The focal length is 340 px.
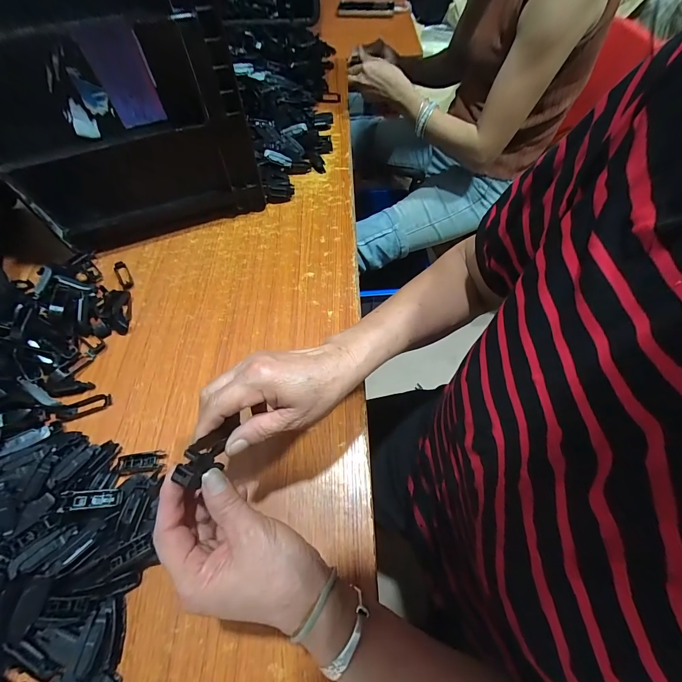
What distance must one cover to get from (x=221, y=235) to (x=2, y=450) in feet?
1.250

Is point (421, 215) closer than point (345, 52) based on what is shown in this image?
Yes

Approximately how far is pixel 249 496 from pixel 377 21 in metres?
1.299

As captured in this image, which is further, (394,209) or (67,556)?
(394,209)

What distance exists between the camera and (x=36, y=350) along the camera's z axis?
1.334ft

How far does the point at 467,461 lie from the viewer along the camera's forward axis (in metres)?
0.276

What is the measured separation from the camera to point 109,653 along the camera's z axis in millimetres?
280

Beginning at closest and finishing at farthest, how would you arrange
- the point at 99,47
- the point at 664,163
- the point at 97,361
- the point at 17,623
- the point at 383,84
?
1. the point at 664,163
2. the point at 17,623
3. the point at 99,47
4. the point at 97,361
5. the point at 383,84

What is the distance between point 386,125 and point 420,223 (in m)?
0.398

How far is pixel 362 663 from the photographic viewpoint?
218mm

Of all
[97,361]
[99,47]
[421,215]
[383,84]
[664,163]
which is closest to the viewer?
[664,163]

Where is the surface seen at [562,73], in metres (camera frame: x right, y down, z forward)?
(0.368, -0.444, 0.559)

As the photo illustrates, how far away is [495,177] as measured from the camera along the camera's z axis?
703mm

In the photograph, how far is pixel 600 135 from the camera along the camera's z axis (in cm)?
20.1

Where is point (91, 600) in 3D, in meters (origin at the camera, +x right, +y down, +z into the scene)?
(-0.215, 0.223, 0.289)

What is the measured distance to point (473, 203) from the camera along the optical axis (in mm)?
729

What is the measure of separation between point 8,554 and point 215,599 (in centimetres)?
22.8

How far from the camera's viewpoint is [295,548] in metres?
0.234

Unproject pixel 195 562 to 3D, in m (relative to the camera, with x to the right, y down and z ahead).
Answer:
(-0.096, 0.146, 0.222)

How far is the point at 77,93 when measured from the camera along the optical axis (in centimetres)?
37.4

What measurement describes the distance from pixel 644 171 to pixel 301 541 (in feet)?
1.004

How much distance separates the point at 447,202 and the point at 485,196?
81 millimetres

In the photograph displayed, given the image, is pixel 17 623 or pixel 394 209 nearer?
pixel 17 623
